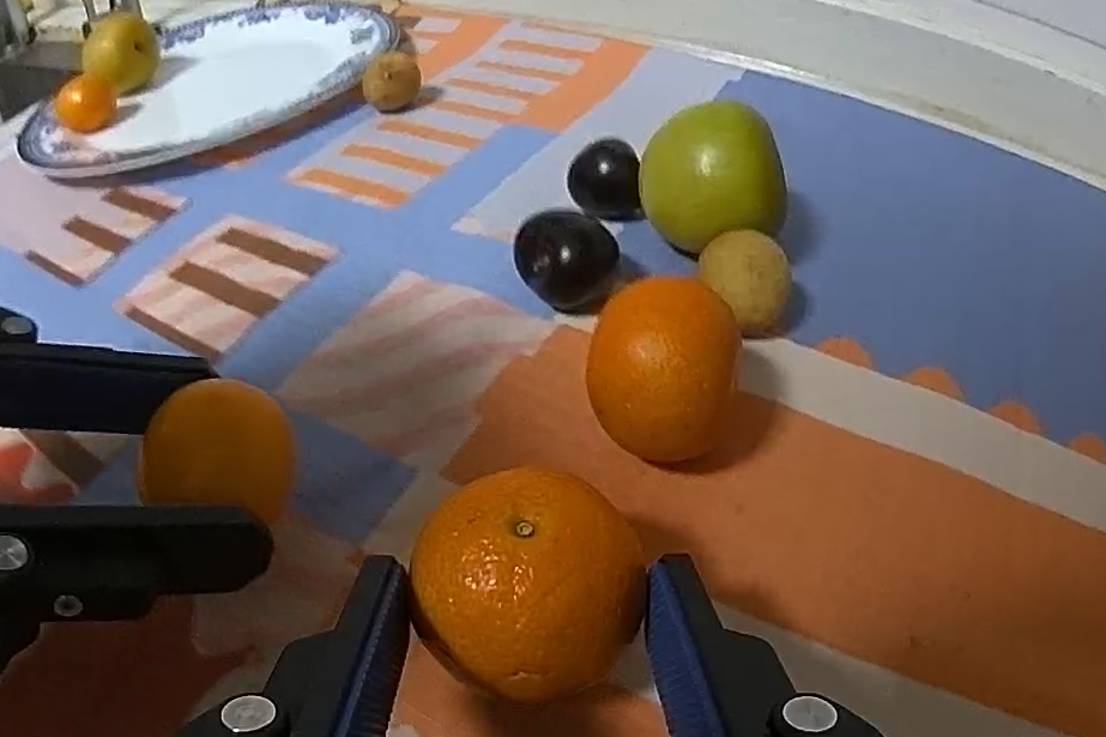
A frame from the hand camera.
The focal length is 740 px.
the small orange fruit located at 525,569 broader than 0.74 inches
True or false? True
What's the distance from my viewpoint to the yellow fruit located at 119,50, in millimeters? It's 342 millimeters away.
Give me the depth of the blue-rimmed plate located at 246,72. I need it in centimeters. I'd say 36.8 centimeters.
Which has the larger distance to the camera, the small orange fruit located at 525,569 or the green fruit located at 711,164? The green fruit, it's more distant.
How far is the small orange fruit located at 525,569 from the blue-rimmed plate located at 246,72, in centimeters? It comes to 36.4 centimeters.
